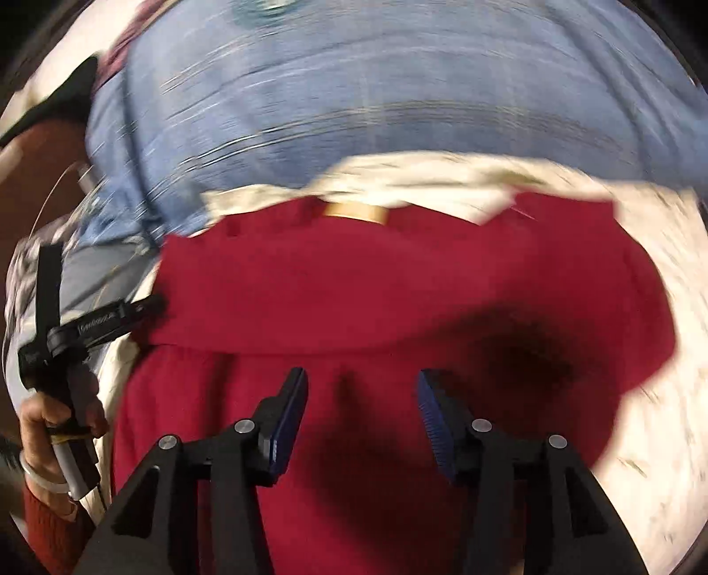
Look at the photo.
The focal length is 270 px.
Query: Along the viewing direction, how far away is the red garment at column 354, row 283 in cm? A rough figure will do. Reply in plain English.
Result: The camera is 17 cm from the red garment at column 354, row 283.
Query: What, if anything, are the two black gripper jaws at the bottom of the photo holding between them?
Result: The jaws are open and are not gripping anything between them.
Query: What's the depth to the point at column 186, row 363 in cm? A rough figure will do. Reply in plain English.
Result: I'd estimate 17 cm.
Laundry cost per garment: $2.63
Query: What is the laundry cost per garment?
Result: The laundry cost is $2.63 per garment.
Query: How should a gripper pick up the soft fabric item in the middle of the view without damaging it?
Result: Pinch a fold of the fabric gently and lift it slowly so it doesn't snag or stretch.
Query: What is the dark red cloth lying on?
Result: A cream patterned fabric
